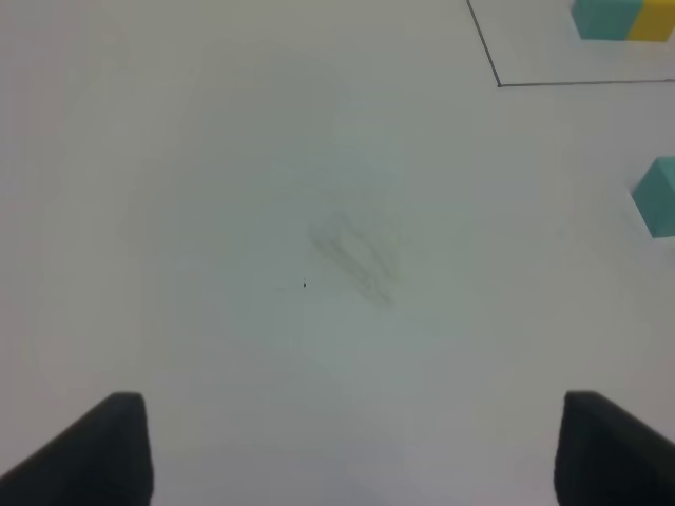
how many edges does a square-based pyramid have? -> eight edges
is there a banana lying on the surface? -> no, there's no banana in view.
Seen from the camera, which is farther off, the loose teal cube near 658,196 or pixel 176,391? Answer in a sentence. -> Given the loose teal cube near 658,196 and pixel 176,391, the farther one from the lens is the loose teal cube near 658,196.
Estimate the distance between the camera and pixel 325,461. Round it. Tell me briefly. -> The distance between the lens and pixel 325,461 is 0.34 meters.
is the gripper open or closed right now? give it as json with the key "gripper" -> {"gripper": "open"}
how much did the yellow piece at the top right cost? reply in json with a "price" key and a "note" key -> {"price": null, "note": "can't tell the price from a photo"}
